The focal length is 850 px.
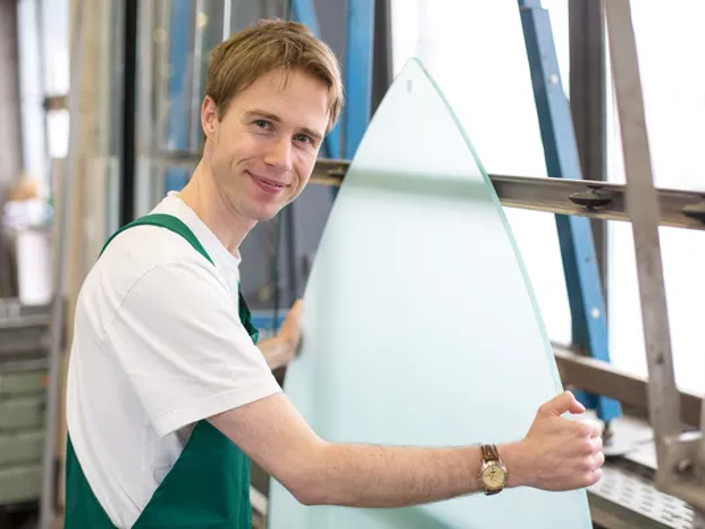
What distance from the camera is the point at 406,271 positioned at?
1228 mm

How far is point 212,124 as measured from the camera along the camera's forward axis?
1142 millimetres

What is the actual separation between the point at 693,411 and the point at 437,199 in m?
0.47

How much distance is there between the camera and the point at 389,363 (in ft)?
4.13

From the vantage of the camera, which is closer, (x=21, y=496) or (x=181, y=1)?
(x=181, y=1)

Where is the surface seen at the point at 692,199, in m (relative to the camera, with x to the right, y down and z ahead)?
(0.34, -0.06, 0.83)

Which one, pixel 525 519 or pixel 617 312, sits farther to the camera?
pixel 617 312

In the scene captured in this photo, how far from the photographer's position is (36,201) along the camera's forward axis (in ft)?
15.8

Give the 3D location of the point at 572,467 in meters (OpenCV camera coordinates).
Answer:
(0.22, 0.20, 0.84)

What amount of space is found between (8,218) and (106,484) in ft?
13.3

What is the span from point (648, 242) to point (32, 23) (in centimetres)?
485

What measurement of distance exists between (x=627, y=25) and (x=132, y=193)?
7.24 feet

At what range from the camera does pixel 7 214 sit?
4.79 metres

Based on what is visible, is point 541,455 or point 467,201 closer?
point 541,455

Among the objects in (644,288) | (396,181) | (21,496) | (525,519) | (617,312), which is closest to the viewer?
(644,288)

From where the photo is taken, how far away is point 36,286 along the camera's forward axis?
475 cm

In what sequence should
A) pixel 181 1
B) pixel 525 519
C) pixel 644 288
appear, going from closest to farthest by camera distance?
pixel 644 288
pixel 525 519
pixel 181 1

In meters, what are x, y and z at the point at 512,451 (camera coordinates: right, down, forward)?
(0.16, 0.19, 0.86)

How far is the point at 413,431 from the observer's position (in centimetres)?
120

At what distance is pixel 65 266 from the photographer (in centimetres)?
307

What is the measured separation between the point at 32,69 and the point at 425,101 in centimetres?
432

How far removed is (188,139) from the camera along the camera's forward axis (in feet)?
8.03

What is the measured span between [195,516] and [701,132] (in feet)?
3.54
